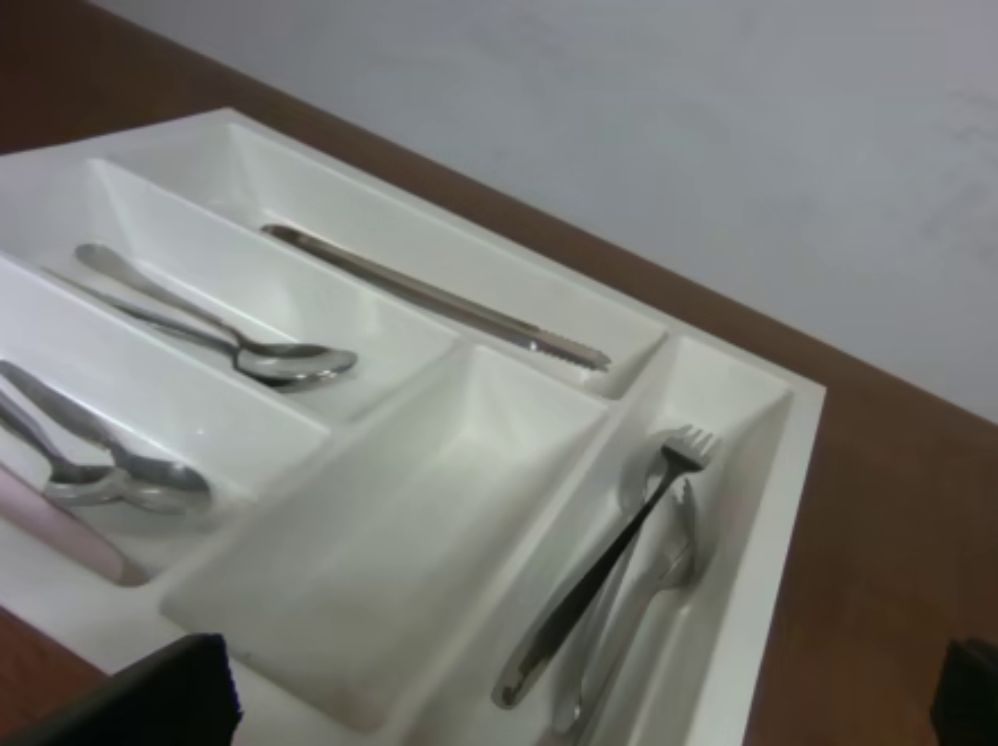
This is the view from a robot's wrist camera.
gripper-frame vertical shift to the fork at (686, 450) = 114mm down
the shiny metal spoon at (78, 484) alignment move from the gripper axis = 196mm left; 76mm down
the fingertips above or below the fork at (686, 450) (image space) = below
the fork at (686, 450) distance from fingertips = 303mm
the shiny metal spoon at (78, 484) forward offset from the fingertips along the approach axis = 172mm
